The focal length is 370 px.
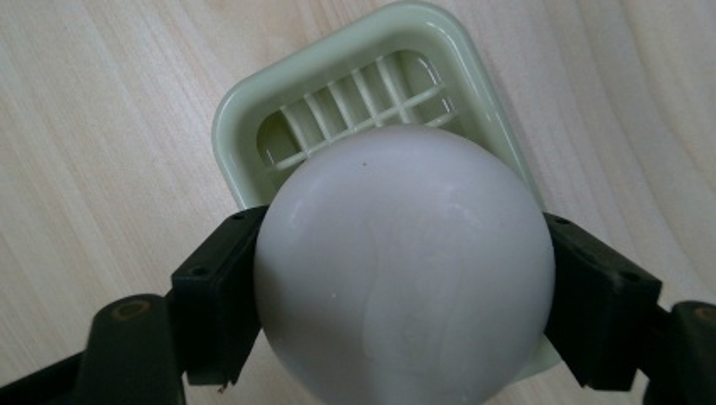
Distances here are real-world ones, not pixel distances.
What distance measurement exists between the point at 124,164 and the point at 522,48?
6.36 inches

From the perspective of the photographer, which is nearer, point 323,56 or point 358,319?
point 358,319

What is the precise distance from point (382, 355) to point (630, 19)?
0.144m

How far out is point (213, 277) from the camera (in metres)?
0.065

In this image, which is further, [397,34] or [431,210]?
[397,34]

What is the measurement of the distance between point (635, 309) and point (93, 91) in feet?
0.614

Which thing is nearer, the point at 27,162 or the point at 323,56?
the point at 323,56

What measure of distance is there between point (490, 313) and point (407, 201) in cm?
2.6

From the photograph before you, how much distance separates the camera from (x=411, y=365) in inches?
2.68

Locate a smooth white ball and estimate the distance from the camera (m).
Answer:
(406, 260), 0.067 m

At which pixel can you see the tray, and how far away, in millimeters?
[255,110], 112 millimeters

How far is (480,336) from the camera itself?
6.8cm

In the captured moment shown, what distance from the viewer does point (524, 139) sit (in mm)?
137

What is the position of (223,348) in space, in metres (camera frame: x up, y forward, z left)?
(-0.027, 0.068, 0.025)

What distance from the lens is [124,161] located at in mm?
149

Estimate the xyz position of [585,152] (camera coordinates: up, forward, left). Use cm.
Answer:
(1.8, 13.6, -8.5)

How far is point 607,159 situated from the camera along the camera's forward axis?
0.136 metres

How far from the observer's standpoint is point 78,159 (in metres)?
0.150

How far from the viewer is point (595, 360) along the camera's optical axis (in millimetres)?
69
